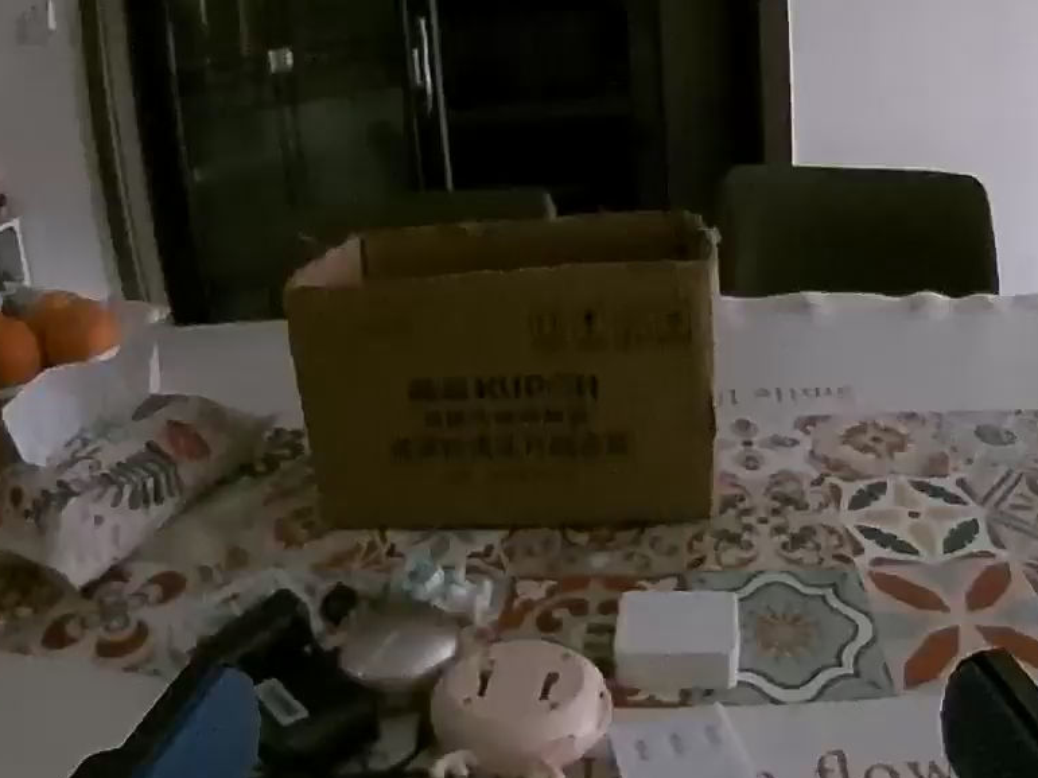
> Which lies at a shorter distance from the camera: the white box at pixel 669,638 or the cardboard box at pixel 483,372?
The white box.
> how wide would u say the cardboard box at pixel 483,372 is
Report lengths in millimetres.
221 mm.
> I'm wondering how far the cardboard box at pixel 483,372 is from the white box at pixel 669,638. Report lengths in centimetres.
16.8 cm.
